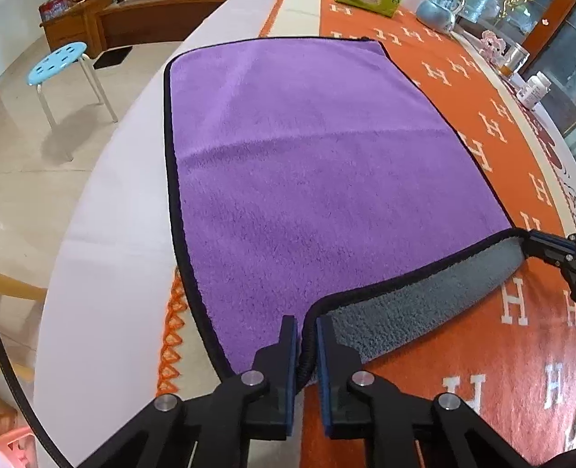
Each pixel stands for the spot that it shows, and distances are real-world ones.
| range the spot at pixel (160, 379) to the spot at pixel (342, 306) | 0.109 m |
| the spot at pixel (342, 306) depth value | 0.143 m |
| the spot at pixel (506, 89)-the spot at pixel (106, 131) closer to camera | the spot at pixel (506, 89) |
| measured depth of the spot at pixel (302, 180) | 0.191 m |
